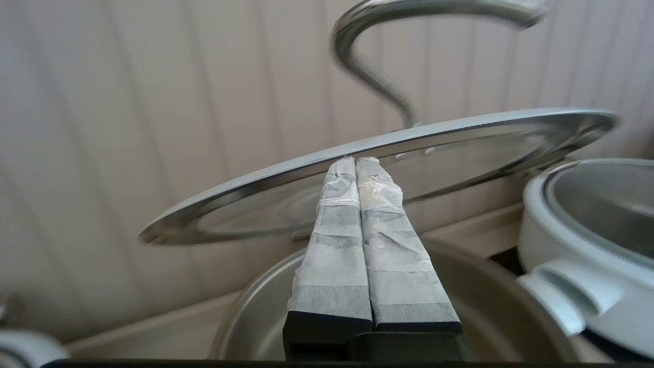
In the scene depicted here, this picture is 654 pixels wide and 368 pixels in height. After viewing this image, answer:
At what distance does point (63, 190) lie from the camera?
379 mm

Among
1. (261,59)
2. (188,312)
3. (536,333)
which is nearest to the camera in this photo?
(536,333)

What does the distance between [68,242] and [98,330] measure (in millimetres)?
148

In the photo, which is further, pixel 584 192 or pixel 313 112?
pixel 584 192

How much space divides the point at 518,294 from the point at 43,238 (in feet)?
1.782

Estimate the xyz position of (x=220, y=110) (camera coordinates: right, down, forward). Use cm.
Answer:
(-13.1, -9.4, 40.1)

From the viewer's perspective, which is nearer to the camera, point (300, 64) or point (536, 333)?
point (536, 333)

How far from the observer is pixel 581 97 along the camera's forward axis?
587 mm

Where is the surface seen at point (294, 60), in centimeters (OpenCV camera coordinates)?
(-4.2, -15.5, 40.4)

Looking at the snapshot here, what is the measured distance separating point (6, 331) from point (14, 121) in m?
0.219

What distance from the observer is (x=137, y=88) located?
0.362 metres

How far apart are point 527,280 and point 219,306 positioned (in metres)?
0.397

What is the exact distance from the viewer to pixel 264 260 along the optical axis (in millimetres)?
508

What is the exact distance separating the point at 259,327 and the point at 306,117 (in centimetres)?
26.5

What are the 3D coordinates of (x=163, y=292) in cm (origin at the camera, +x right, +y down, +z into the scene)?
(-23.8, 15.0, 47.4)

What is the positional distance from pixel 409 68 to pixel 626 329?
1.315 feet

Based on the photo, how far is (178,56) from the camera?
1.188ft

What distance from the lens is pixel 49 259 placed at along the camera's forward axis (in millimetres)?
405

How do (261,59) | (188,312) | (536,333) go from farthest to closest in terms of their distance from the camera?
(188,312) > (261,59) > (536,333)

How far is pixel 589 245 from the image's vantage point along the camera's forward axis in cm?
38.6

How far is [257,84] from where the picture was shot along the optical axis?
1.318 ft

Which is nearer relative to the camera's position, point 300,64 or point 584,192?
point 300,64

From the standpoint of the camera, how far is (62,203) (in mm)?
385
